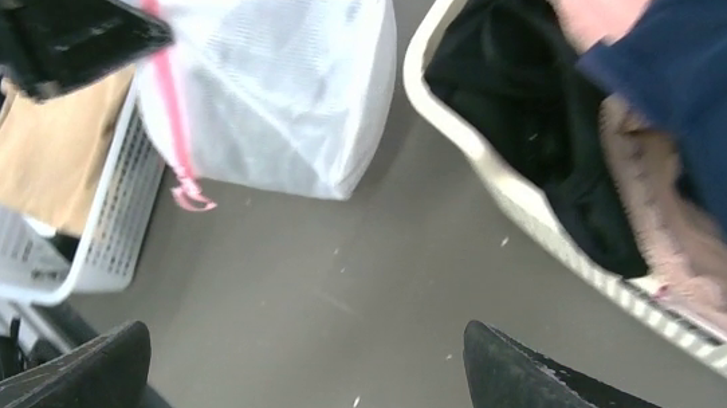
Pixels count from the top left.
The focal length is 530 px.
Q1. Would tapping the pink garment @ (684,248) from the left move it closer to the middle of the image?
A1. no

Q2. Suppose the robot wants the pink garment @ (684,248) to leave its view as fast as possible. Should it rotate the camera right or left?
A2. left

